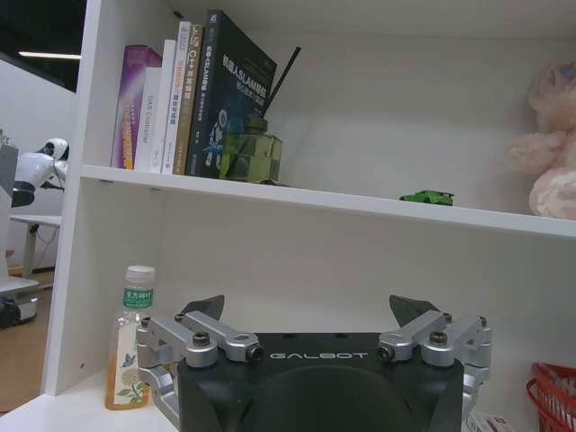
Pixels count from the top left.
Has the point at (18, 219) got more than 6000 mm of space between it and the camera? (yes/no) No.
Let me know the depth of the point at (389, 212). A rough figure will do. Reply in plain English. 427 mm.
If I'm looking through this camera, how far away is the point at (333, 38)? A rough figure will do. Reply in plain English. That's 679 mm.
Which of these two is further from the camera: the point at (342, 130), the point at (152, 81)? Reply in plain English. The point at (342, 130) is the farther one.
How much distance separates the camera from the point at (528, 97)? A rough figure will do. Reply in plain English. The camera is 592 mm from the point at (528, 97).
